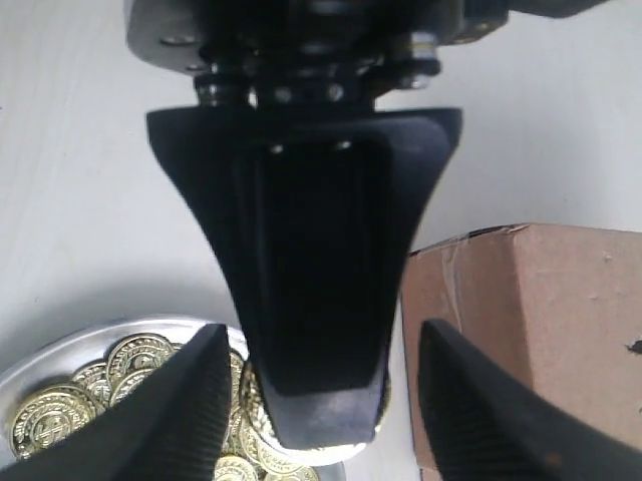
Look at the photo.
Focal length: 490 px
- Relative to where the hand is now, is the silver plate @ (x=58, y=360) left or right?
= left
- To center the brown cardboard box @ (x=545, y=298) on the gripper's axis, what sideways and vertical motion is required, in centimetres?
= right by 11.1 and down by 4.8
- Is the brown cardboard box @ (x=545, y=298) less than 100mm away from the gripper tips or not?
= no
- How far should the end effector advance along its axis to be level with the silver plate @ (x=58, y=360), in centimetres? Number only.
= 9.9
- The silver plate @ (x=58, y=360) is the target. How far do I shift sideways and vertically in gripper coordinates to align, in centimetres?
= left by 12.4 and down by 7.1
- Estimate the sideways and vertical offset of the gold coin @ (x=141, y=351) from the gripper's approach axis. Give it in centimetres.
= left by 9.0 and down by 7.6
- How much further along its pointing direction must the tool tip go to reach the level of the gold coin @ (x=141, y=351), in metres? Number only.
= 0.113
